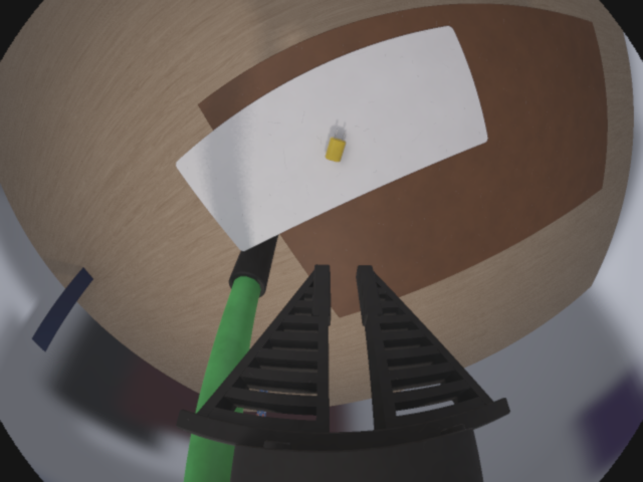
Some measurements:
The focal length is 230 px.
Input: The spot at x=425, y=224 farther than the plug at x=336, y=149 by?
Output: 0.109 metres.
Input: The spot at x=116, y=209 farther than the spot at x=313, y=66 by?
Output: 1.047 metres.
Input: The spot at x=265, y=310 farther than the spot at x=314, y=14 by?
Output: 1.199 metres.
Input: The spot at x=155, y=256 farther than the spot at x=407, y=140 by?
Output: 1.254 metres.
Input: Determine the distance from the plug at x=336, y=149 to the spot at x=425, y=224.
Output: Around 0.246 metres, point to point.
